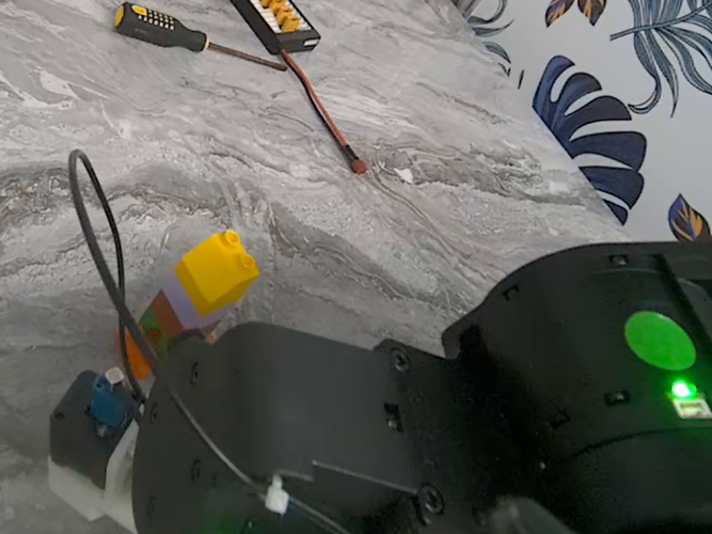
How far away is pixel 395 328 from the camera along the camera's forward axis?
24.11 inches

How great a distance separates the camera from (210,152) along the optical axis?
599mm

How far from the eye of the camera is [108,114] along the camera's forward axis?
0.552 meters

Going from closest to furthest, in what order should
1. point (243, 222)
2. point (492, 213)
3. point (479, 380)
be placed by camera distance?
point (479, 380), point (243, 222), point (492, 213)

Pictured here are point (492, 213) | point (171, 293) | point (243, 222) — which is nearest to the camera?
point (171, 293)

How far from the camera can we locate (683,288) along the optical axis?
0.236 meters

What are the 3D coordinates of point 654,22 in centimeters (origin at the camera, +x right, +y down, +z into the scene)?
(34.3, -28.2, 96.0)

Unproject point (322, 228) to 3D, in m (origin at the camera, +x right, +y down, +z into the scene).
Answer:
(-0.032, -0.033, 0.629)

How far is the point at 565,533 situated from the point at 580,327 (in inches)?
5.39

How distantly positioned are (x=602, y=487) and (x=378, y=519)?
0.055 meters

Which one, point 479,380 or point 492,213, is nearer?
point 479,380

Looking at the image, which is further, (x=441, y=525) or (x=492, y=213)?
(x=492, y=213)

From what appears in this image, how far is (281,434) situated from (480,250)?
56.1cm

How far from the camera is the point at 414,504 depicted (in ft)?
0.684

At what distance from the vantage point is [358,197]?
68.0 cm

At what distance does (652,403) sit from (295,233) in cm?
41.1

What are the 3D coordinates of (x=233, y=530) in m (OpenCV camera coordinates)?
(-0.035, 0.067, 0.207)

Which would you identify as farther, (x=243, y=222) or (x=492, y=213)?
(x=492, y=213)

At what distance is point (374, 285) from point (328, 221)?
63 mm

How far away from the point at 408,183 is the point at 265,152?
15.9cm

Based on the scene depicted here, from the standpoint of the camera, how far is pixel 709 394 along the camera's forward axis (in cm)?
21.8

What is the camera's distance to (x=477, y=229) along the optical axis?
75.6 cm

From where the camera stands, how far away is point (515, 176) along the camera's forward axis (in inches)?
33.71
